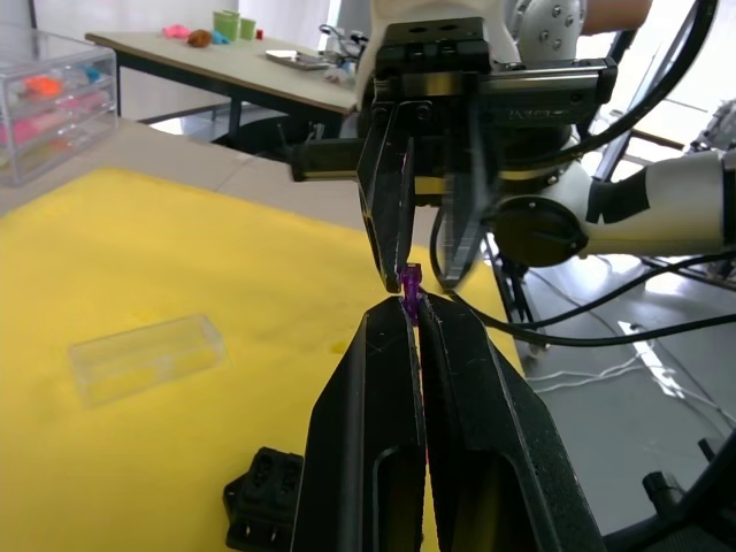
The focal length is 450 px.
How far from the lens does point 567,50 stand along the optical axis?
215 millimetres

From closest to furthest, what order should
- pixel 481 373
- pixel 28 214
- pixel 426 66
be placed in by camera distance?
pixel 481 373 < pixel 426 66 < pixel 28 214

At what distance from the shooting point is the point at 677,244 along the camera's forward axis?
0.296 m

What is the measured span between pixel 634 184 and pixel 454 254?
0.827 feet

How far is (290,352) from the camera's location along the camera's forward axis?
1.142 feet

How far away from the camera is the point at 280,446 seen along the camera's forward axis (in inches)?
10.97

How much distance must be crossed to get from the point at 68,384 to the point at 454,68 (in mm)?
289

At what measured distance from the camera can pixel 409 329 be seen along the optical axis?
8.0 centimetres

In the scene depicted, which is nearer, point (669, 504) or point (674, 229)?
point (674, 229)

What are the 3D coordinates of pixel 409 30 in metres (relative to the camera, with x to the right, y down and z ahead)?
(0.014, -0.084, 0.157)

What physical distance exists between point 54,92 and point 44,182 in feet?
0.375

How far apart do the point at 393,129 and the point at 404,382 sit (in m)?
0.104

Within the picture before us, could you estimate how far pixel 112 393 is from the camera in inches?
11.06

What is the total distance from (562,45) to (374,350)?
0.671 feet

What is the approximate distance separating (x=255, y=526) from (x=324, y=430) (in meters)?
0.189

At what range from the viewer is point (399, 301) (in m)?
0.092

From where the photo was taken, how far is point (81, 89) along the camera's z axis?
1.966 feet

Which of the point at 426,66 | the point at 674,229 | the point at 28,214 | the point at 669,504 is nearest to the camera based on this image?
the point at 426,66

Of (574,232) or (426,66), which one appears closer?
(426,66)

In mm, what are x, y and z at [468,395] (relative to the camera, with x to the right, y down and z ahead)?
(14, 17, 63)

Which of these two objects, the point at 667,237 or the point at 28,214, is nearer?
the point at 667,237

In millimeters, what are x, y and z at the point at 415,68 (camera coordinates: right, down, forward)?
(15, -67, 149)

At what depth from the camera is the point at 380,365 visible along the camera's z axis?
0.231ft
